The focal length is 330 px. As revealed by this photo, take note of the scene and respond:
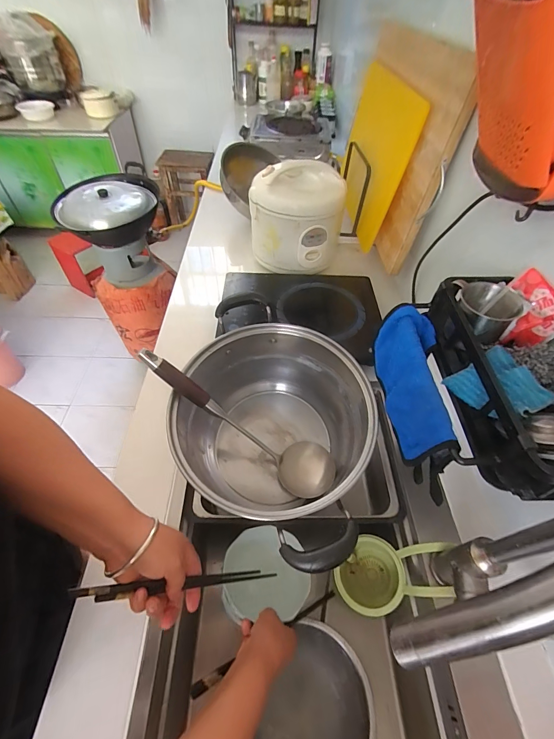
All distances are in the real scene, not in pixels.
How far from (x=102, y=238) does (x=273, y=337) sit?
860 mm

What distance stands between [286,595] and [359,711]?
0.17 m

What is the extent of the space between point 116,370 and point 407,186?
151.7 centimetres

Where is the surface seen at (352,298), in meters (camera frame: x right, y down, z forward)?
(0.177, -0.167, 0.766)

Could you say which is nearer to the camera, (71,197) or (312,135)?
(71,197)

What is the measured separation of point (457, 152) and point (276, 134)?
3.244 ft

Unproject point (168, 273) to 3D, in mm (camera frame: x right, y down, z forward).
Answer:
(-438, -391, 1320)

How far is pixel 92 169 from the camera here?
1859mm

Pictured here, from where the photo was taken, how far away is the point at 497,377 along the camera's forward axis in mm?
375

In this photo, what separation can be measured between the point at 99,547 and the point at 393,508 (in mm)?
424

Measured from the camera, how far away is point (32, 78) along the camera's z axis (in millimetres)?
1710

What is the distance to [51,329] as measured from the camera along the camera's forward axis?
1792 millimetres

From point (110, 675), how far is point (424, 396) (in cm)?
49.1

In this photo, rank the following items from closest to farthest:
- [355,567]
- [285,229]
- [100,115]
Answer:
1. [355,567]
2. [285,229]
3. [100,115]

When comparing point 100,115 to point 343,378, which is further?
point 100,115

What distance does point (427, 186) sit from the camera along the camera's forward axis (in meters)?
0.68

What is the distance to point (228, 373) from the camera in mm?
590

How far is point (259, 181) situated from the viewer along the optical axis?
2.565 feet

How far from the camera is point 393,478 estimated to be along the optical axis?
57.1 cm

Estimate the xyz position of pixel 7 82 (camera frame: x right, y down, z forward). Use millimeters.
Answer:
(-1499, -1600, 1807)

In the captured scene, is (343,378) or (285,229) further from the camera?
(285,229)

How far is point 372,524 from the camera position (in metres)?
0.54

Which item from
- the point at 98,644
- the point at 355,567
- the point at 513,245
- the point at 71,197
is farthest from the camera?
the point at 71,197
